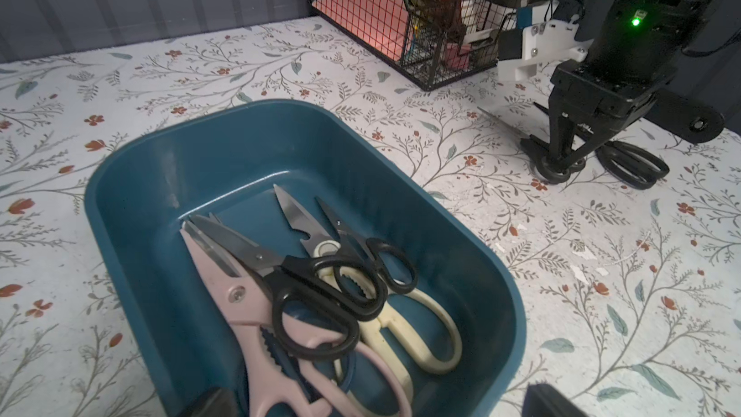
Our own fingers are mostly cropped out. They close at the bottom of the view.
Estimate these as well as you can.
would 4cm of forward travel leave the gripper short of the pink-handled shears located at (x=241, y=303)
yes
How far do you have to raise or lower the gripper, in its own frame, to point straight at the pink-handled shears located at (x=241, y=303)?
down by 3.9cm
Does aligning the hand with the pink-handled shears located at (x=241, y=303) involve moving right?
no
